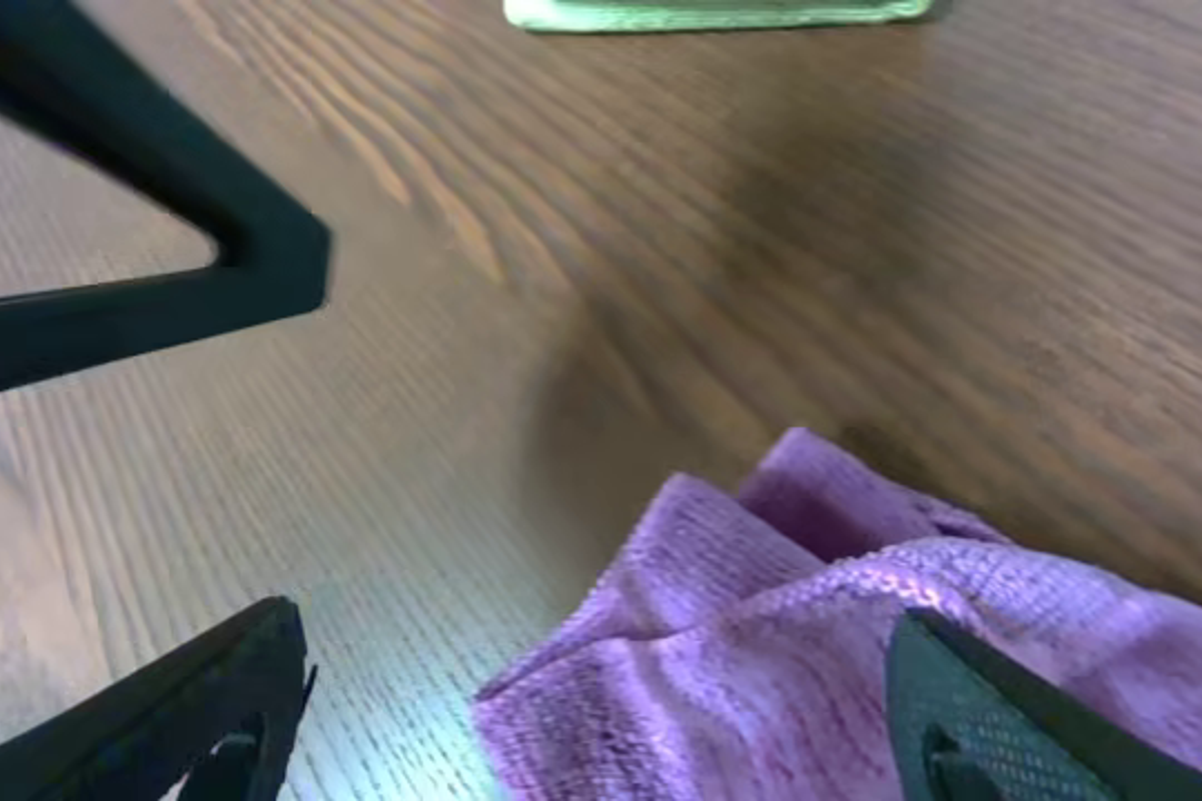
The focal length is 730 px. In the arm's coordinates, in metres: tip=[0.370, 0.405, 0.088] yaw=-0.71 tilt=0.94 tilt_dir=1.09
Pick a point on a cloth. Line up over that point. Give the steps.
Cloth: pixel (697, 693)
Where the gripper would land: (676, 698)
Offset right in the picture ≈ 0.004 m
Offset up in the picture ≈ 0.001 m
Picture right, in the arm's axes = (cos(yaw), sin(yaw)) = (cos(-0.71), sin(-0.71)) = (0.758, -0.652)
Picture up, in the arm's axes = (-sin(yaw), cos(yaw)) = (0.652, 0.758)
Move = offset right * picture right + offset up * picture up = 0.004 * (0.758, -0.652) + 0.001 * (0.652, 0.758) = (0.004, -0.002) m
New position = tip + move = (0.370, 0.405) + (0.004, -0.002) = (0.374, 0.403) m
Length of the move = sqrt(0.004^2 + (-0.002)^2) = 0.004 m
Already lined up (within 0.02 m)? 0.004 < 0.02, so yes
